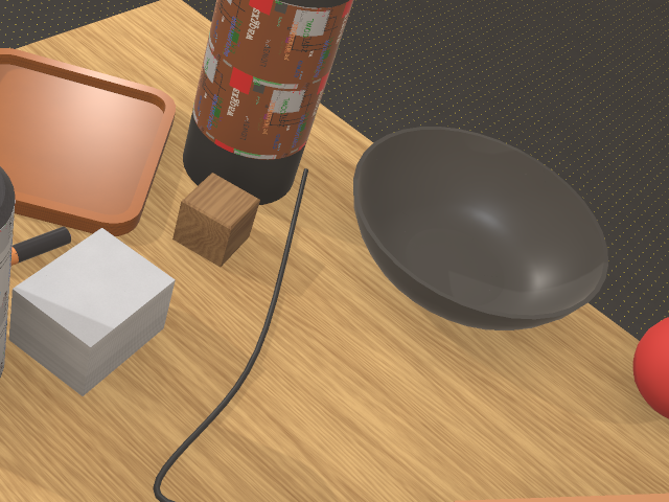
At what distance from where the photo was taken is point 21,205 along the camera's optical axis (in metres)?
0.558

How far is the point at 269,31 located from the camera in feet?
1.745

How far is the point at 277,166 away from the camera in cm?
60.6

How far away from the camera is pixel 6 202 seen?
0.403 m

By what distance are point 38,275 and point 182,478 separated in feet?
0.408

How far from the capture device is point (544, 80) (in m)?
2.340

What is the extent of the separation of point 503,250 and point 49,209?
0.297m

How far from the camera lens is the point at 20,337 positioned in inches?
19.44

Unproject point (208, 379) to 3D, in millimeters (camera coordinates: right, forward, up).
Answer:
(-68, 519, -69)

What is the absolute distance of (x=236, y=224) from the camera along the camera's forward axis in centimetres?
56.0

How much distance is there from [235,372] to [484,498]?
0.150 meters

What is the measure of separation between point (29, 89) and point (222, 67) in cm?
15.7

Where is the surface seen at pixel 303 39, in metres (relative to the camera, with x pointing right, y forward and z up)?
(-0.017, 0.537, 0.118)

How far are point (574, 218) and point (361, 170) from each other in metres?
0.151

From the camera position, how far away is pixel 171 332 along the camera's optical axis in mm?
535

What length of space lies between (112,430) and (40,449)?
0.036 metres

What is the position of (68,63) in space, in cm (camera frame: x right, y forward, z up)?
(-18.6, 67.4, 13.1)

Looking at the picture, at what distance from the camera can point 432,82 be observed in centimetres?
219.5
